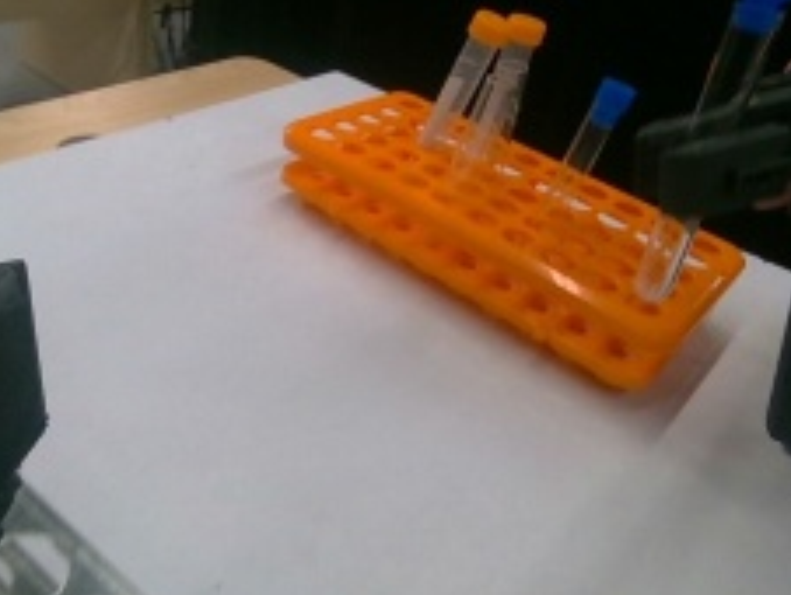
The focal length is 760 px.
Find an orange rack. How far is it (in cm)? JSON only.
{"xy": [495, 232], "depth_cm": 38.2}
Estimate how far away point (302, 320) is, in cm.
37.5
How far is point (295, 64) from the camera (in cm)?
154.1
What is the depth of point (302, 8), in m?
1.49
